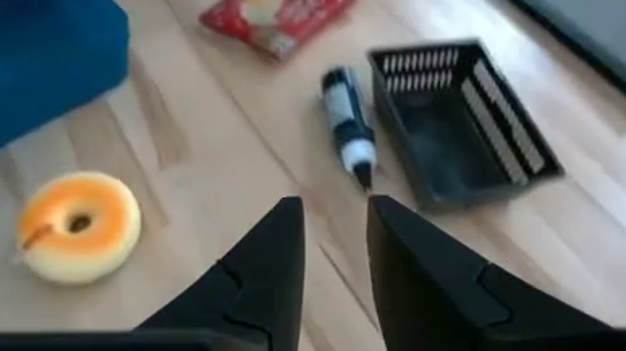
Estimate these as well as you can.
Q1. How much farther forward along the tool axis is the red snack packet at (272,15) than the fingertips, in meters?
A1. Looks like 0.444 m.

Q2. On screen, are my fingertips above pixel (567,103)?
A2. No.

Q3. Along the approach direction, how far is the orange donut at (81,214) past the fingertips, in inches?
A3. 9.2 in.

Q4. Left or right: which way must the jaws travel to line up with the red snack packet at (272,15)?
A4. Left, no doubt.

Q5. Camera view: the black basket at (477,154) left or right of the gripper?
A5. Right, no doubt.

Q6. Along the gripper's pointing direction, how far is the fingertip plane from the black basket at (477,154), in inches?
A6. 13.2 in ahead.

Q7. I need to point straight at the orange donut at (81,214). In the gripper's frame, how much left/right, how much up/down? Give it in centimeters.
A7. The sideways and vertical offset from the gripper's axis to the orange donut at (81,214) is 16.3 cm to the left and 12.5 cm down.

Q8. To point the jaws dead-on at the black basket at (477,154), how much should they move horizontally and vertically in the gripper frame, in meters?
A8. Go 0.148 m to the right and 0.122 m down.

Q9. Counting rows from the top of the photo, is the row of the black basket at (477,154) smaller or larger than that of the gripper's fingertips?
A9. The row number is smaller for the black basket at (477,154).

